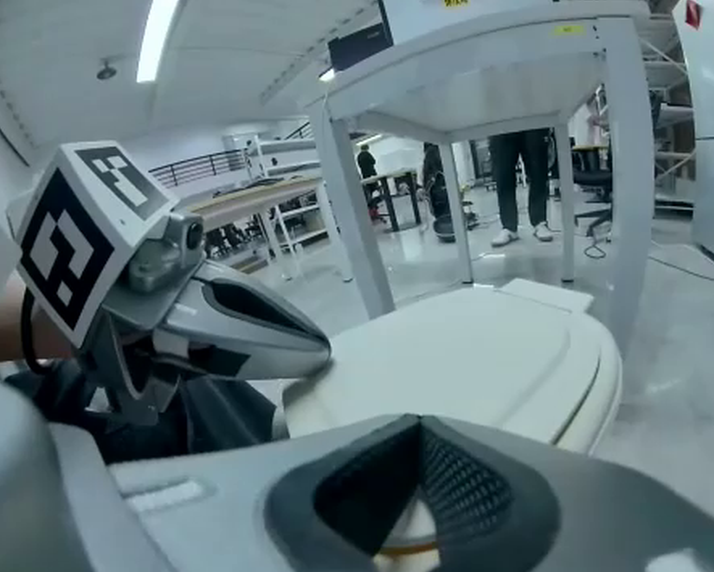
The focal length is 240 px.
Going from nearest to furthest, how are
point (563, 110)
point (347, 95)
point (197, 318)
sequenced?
point (197, 318), point (347, 95), point (563, 110)

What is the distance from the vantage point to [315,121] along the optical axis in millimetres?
427

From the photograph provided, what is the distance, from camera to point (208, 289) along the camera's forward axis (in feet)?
0.506

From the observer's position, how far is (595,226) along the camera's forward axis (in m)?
1.148

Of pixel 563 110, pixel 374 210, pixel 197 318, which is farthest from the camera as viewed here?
pixel 374 210

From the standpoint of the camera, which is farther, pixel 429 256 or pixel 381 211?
pixel 381 211

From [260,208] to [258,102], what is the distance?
3.624 metres

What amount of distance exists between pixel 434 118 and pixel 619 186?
0.562 m

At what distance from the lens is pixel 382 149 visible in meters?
4.742

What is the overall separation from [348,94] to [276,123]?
18.182 feet

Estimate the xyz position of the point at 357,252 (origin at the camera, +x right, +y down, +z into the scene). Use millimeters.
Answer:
(-1, -71, 511)

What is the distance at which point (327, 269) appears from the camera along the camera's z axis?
93.92 inches

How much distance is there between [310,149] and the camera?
449.6 centimetres

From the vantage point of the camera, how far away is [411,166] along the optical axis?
9.633ft

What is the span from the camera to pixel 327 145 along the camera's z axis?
0.435 m

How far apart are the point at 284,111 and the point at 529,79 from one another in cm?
550.5

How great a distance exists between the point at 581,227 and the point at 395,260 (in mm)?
1556

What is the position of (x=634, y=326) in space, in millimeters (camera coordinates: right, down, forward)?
(453, 66, 233)

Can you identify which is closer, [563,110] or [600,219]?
[563,110]

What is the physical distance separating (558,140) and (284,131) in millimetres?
5442

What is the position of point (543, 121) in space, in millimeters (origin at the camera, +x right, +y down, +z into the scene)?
(669, -656, 644)

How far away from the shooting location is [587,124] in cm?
234.3

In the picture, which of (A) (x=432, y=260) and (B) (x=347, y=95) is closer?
(B) (x=347, y=95)
